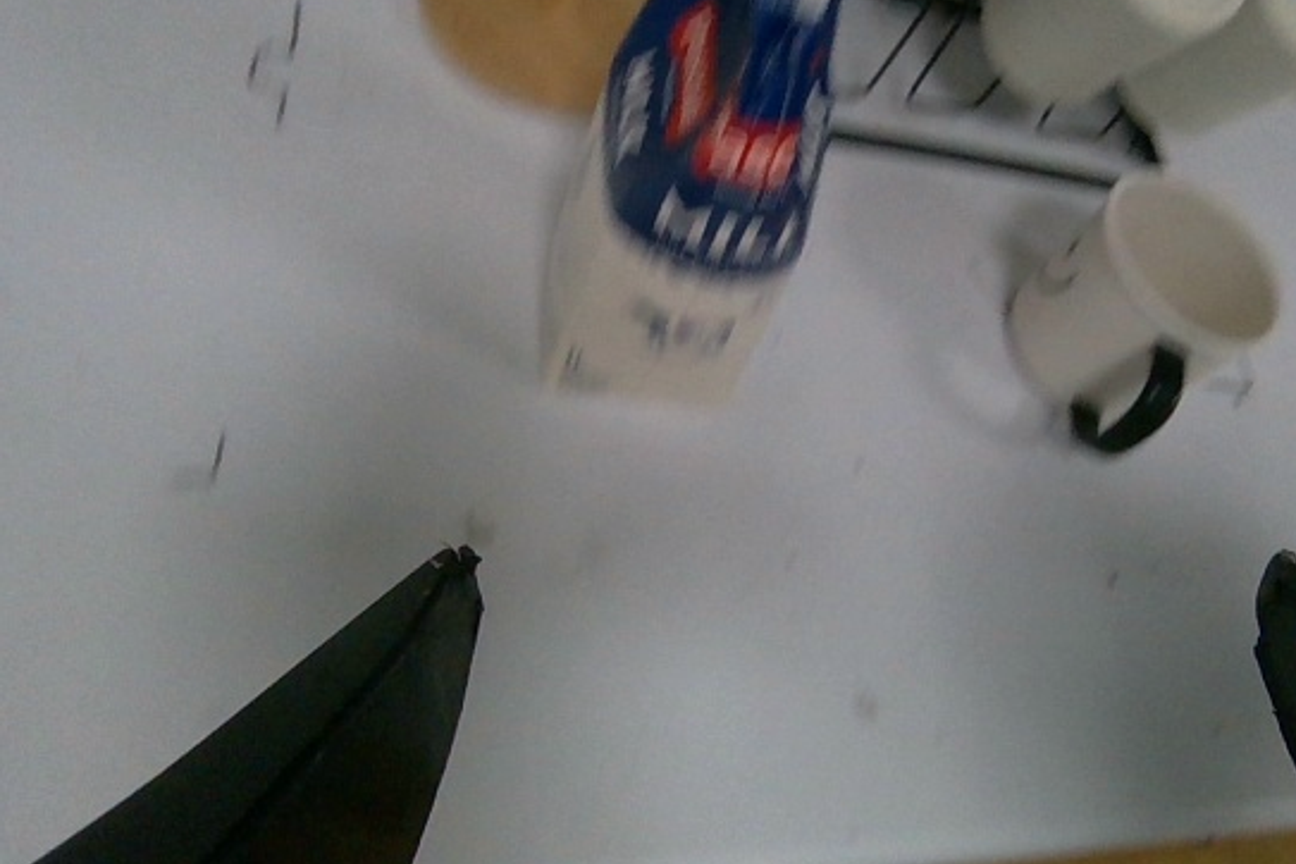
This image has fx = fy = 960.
[request] What is the maximum extent of the cup? Use a full sentence.
[reply] Tip to tip, the cup measures about 119 mm.
[request] I need the width of the cup. Use a full sentence.
[reply] The real width of the cup is roughly 78 mm.
[request] The cup and the milk: which of them is farther from the lens? Use a full sentence.
[reply] Of the cup and the milk, the one with the larger depth is the cup.
[request] Between the cup @ x=1146, y=309 and the milk @ x=705, y=177, how far is it? Use a full sentence.
[reply] In the real scene, the milk and the cup are separated by 218 mm, point to point.
